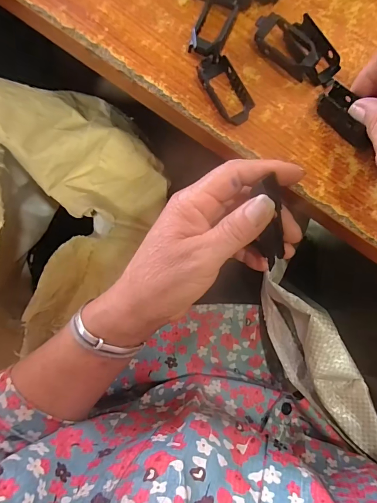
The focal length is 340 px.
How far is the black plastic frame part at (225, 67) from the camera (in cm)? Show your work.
Edges: (205, 57), (244, 121)
True size ≈ 5.4 cm
Apparent size = √((244 − 205)² + (121 − 57)²) = 75 px
Depth = focal length × true size / apparent size = 340 × 5.4 / 75 = 24.5 cm
